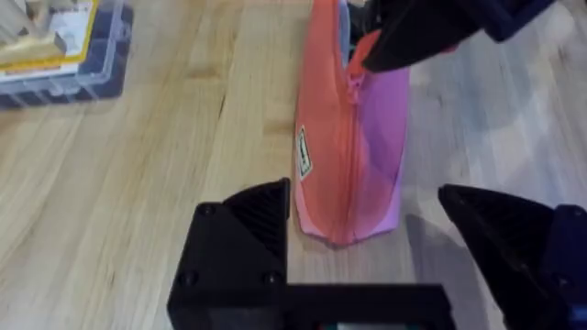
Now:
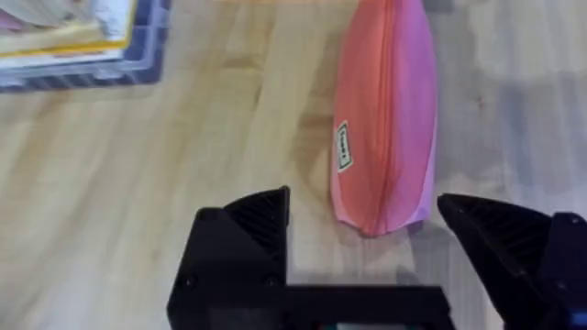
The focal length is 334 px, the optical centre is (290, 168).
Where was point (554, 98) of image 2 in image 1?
[510, 94]
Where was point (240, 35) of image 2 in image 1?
[203, 48]
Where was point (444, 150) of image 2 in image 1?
[410, 149]
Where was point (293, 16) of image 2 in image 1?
[256, 28]
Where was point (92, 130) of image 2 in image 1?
[46, 148]
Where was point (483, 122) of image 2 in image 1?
[446, 119]
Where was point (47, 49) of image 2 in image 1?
[1, 66]
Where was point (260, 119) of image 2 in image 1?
[225, 128]
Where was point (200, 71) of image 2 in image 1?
[162, 83]
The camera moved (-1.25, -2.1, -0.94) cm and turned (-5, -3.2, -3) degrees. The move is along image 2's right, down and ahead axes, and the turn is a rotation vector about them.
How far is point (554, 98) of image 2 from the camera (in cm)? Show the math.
Match in image 1: (510, 94)
Lens distortion: small
With the camera's turn undone = (510, 94) rotated by (5, 3.2, 3) degrees = (548, 72)
Disparity in y = 72 - 98 = -26 px
Pixels from centre = 72 - 168 = -96 px
Depth = (focal length * move down - pixels from centre * move ahead) / disparity = (334 * (-2.1) - (-96) * (-0.94)) / (-26) = (-701.4 - 90.24) / (-26) = -791.64 / (-26) = 30.4 cm
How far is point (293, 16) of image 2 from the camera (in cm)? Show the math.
Match in image 1: (256, 28)
Lens distortion: small
With the camera's turn undone = (256, 28) rotated by (5, 3.2, 3) degrees = (282, -8)
Disparity in y = -8 - 16 = -24 px
Pixels from centre = -8 - 168 = -176 px
Depth = (focal length * move down - pixels from centre * move ahead) / disparity = (334 * (-2.1) - (-176) * (-0.94)) / (-24) = (-701.4 - 165.44) / (-24) = -866.84 / (-24) = 36.1 cm
